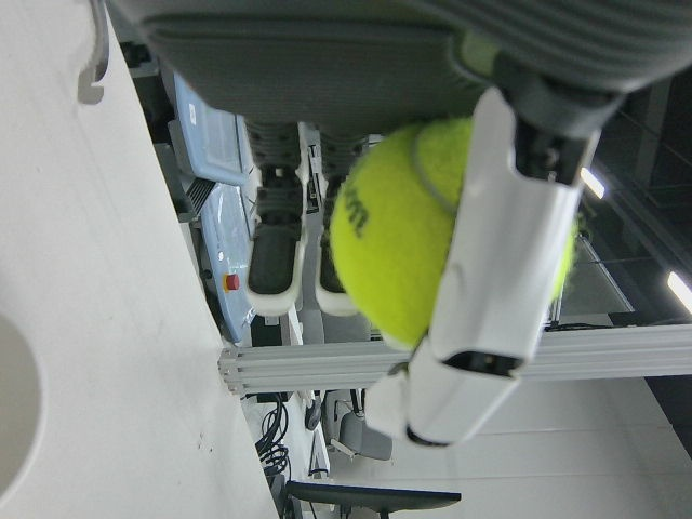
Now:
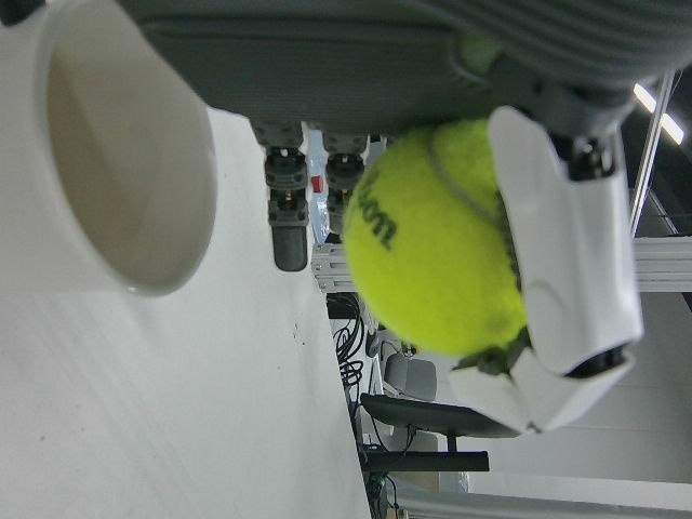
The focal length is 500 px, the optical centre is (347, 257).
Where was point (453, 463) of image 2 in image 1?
out of view
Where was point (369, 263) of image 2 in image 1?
moved
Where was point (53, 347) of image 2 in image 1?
out of view
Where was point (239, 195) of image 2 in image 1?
[128, 330]
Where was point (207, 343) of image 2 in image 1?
[88, 485]
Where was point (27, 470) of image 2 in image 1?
out of view
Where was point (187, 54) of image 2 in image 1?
on the gripper
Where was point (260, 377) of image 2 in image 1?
[155, 500]
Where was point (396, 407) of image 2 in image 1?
[322, 492]
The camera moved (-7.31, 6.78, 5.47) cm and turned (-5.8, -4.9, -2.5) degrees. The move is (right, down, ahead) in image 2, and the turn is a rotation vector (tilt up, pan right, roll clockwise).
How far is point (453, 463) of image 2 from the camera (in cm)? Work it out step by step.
Same point in image 1: out of view, so can't triangulate
Depth by eye: about 108.7 cm
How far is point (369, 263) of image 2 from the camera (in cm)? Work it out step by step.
Same point in image 1: it moved, so can't triangulate
Depth by eye: about 11.2 cm
